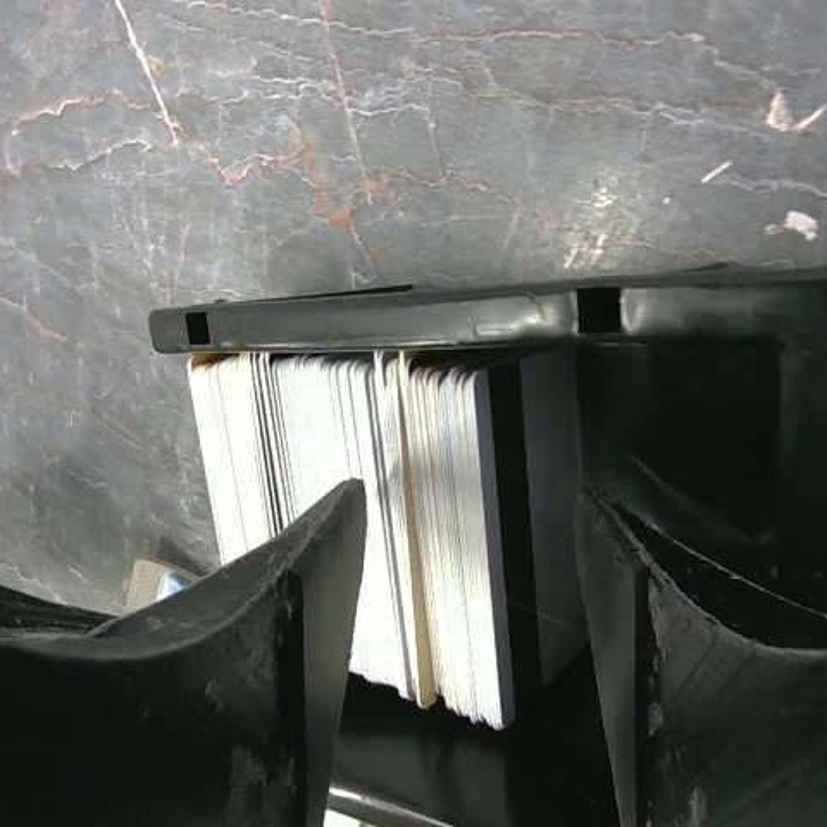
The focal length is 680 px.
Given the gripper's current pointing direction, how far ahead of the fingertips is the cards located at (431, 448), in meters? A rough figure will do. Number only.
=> 0.01
